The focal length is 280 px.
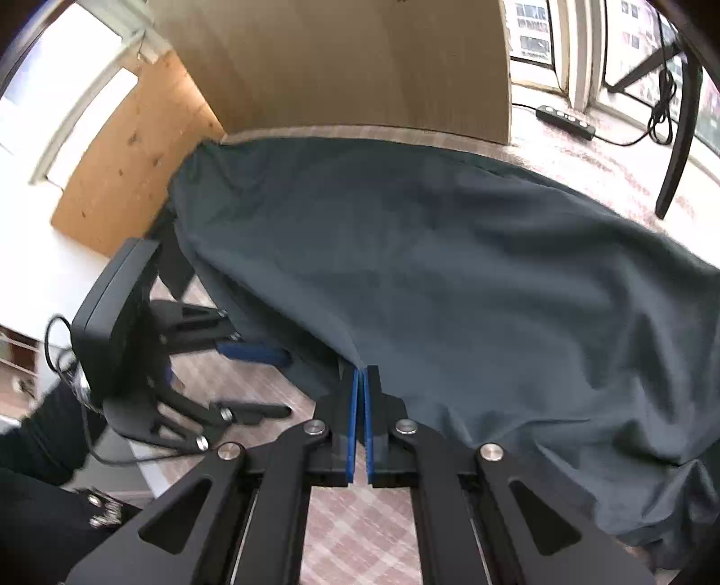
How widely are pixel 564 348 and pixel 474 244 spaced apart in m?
0.098

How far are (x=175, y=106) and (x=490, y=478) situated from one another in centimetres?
65.3

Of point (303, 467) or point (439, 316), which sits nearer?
point (303, 467)

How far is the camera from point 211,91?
33.0 centimetres

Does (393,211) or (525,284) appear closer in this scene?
(525,284)

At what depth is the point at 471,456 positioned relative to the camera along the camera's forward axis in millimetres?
64

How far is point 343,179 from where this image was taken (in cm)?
25.1

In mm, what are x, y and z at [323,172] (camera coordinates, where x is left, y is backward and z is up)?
(37, -264, 132)

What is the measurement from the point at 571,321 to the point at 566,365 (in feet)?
0.097

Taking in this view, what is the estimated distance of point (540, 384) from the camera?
0.456ft

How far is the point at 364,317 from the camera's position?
0.195 m

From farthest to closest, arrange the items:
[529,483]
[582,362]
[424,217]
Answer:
[424,217], [582,362], [529,483]

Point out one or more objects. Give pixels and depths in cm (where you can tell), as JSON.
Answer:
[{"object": "wooden panel", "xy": [360, 67]}, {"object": "power strip", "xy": [564, 119], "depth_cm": 18.3}, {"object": "tripod leg", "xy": [688, 120]}, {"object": "large dark teal garment", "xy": [427, 270], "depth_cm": 19.0}]

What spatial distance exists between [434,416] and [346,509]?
11.5 cm

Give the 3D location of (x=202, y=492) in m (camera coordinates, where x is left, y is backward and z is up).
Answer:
(0.041, -0.050, -0.050)

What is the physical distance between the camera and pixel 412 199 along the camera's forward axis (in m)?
0.217

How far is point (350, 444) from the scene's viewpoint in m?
0.072

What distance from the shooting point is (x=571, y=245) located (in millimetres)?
150
